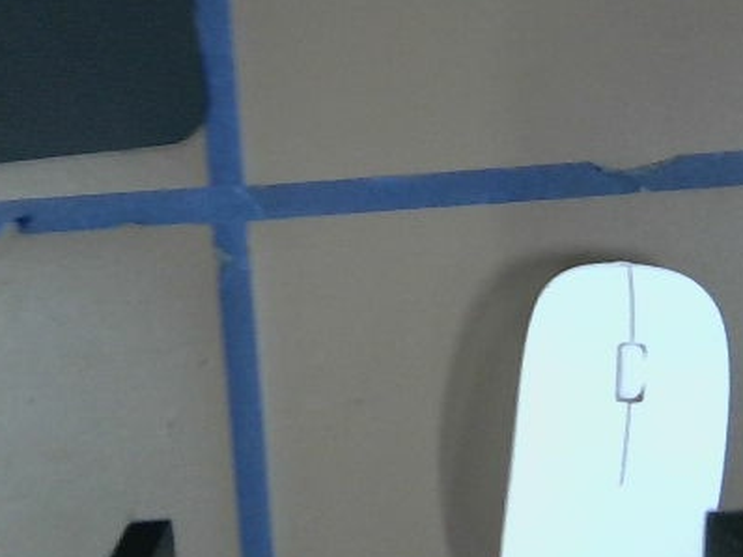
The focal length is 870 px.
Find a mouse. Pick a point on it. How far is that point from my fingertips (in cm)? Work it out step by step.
Where the fingertips would meet: at (433, 535), depth ≈ 16.0 cm
Mouse: at (624, 371), depth ≈ 23.4 cm
Ahead = object depth - fingertip depth = 23.4 - 16.0 = 7.4 cm
Right of the fingertips ≈ 5.7 cm
Down from the fingertips ≈ -1.8 cm
Total distance = √(ahead² + right² + down²) = √(7.4² + 5.7² + (-1.8)²) = 9.5 cm
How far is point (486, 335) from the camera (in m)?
0.251
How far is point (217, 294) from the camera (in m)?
0.248
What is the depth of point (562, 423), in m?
0.236
